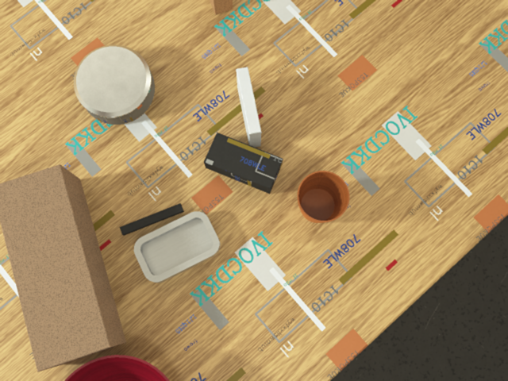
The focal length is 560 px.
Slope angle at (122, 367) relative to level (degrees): 60
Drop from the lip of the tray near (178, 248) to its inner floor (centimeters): 1.1
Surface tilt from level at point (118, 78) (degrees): 0
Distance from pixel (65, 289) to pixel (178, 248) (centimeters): 12.5
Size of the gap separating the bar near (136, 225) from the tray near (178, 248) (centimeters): 0.8
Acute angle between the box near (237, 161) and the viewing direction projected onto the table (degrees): 68
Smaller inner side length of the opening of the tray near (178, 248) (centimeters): 3.8
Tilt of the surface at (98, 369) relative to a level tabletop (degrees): 61
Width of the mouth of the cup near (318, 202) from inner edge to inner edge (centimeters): 5.0
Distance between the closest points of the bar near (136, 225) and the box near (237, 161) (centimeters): 4.9
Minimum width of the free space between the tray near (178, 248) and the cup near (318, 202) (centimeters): 9.2
